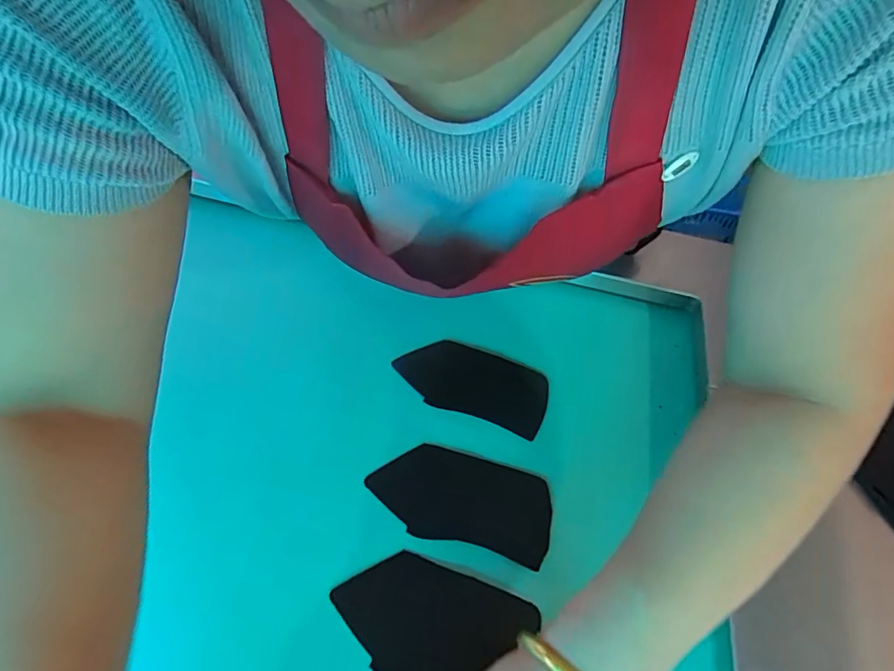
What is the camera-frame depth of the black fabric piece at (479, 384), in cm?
45.0
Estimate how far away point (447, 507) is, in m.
0.382
